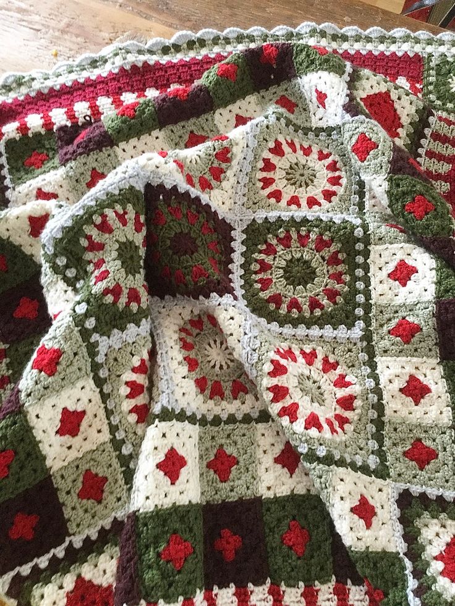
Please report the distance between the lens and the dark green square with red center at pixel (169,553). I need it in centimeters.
85.9 centimeters
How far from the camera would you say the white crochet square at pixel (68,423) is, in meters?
0.883 meters
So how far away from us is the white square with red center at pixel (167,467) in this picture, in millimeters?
887 millimeters
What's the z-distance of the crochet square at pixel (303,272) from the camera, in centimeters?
100.8 centimeters
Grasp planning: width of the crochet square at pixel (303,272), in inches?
5.5 inches
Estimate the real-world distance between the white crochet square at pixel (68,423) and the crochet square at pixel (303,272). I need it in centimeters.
31.9 centimeters
